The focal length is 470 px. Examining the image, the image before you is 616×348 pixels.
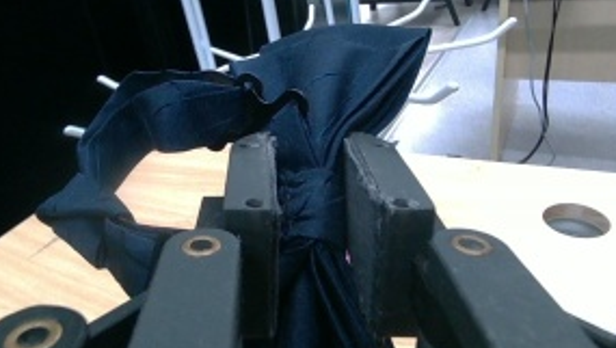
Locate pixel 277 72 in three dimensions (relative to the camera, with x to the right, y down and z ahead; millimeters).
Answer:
(-8, -28, 126)

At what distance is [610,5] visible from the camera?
4.153ft

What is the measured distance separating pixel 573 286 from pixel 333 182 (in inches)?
12.86

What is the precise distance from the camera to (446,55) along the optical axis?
8.759 ft

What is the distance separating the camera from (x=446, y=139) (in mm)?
1853

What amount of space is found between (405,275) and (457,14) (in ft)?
11.978

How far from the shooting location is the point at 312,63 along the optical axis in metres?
0.122

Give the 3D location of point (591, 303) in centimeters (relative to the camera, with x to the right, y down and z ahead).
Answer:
(19.5, 8.9, 34.5)

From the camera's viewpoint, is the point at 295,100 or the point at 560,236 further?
the point at 560,236

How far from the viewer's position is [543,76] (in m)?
1.422

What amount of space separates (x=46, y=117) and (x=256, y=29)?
2.202 feet

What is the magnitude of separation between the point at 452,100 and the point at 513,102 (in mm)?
518

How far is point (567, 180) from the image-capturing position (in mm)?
472

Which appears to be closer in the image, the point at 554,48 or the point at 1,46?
the point at 1,46

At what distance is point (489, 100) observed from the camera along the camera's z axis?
82.20 inches

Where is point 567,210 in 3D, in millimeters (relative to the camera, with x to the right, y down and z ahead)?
(228, 32, 435)

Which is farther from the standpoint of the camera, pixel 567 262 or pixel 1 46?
pixel 1 46

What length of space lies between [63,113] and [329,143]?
4.062ft

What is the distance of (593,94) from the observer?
2003mm

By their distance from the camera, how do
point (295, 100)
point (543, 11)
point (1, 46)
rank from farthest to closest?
1. point (543, 11)
2. point (1, 46)
3. point (295, 100)

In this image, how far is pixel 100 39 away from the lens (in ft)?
4.035

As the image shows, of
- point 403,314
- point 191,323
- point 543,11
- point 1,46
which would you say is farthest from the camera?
point 543,11

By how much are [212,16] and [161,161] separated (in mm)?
925
